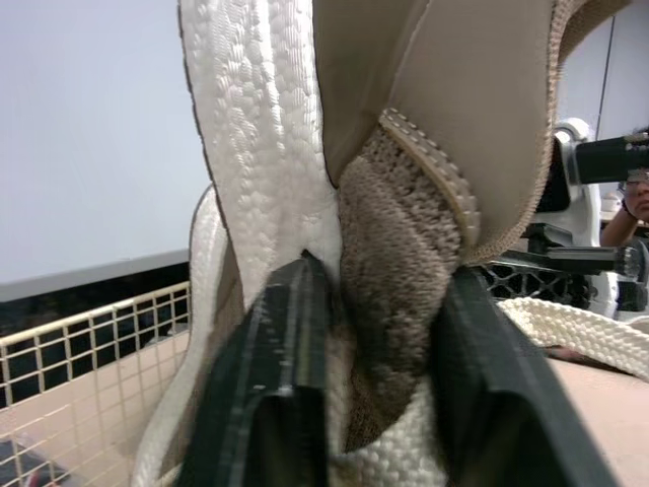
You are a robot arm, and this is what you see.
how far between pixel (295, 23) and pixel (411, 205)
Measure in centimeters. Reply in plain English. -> Taking depth into account, pixel (295, 23) and pixel (411, 205) are 5.0 cm apart.
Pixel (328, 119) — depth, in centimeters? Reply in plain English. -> From the viewpoint of this photo, pixel (328, 119) is 8.6 cm away.
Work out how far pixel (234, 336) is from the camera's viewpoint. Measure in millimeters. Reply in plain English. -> Pixel (234, 336) sits 64 mm from the camera.
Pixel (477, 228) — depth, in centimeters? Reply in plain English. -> Seen from the camera, pixel (477, 228) lies at a depth of 6.7 cm.
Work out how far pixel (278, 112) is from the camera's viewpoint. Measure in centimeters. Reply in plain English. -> The z-distance from the camera to pixel (278, 112) is 9.0 cm.
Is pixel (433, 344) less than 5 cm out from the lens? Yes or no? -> No
